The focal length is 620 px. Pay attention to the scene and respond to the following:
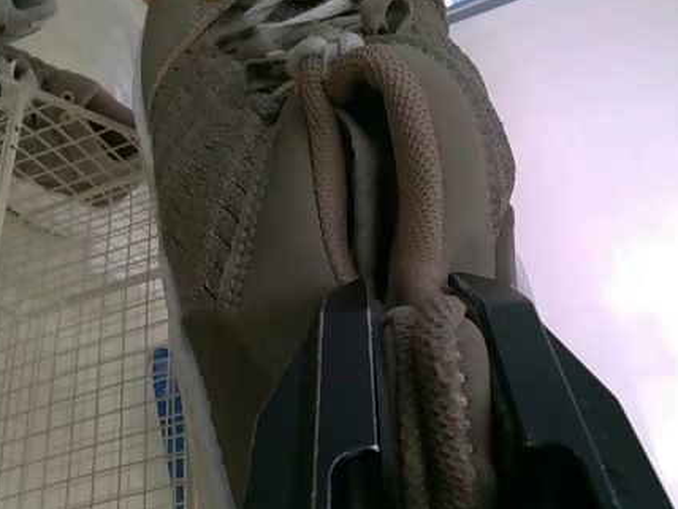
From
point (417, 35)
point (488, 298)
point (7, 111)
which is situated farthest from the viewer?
point (7, 111)

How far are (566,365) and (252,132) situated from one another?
76 millimetres

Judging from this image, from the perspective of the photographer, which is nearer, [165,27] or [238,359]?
[238,359]

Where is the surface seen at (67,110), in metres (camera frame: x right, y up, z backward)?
(-0.189, 0.100, -0.433)

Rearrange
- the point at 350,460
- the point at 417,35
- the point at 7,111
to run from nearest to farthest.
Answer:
the point at 350,460, the point at 417,35, the point at 7,111

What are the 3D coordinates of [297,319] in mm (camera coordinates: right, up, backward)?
(-7, -10, -97)

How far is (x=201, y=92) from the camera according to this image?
0.467 ft

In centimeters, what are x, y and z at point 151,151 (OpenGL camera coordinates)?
(-4.6, 2.5, -15.2)

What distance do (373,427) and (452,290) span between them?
33 millimetres

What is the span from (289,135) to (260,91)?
0.083ft

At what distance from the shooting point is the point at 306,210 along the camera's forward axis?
103mm

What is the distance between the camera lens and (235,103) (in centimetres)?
13.2

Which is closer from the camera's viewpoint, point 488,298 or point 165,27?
point 488,298

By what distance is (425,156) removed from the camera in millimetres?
95

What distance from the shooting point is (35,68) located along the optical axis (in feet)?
1.402

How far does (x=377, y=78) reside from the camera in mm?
100

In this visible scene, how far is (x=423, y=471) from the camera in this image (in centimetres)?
6.7

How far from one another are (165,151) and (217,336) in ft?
0.178

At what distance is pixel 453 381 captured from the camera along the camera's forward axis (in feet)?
0.226

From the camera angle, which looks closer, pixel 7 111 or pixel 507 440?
pixel 507 440

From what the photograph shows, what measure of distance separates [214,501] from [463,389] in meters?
0.058

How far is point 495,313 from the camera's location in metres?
0.080

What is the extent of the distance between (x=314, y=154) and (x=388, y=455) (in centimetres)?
5.6
